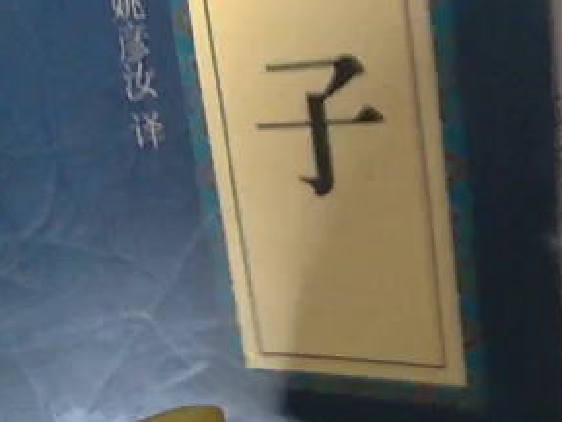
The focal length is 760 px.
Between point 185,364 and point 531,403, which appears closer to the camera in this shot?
point 531,403

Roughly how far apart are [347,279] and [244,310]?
0.052ft

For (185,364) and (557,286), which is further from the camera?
(185,364)

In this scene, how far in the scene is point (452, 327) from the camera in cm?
8.7

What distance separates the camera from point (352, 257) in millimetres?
90

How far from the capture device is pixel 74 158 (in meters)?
0.107

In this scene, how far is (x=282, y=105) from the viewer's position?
88 mm

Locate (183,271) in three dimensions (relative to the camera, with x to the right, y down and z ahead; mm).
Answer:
(-12, 8, 103)

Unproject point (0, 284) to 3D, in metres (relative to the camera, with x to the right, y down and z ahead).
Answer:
(-0.041, 0.011, 0.122)

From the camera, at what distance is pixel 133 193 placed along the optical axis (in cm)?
10.4

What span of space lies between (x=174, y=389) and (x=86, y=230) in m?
0.025

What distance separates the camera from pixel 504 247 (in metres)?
0.082

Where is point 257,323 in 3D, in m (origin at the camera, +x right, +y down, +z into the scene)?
(-0.003, 0.014, 0.100)

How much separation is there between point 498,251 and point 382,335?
0.018 metres

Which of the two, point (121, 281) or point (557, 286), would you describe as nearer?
point (557, 286)

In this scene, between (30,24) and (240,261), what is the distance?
4.2cm

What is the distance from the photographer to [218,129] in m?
0.094

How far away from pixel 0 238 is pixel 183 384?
0.115 ft

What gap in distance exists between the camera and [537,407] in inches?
3.42

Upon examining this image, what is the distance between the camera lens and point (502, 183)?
0.080m

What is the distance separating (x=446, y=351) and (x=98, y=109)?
0.054 m
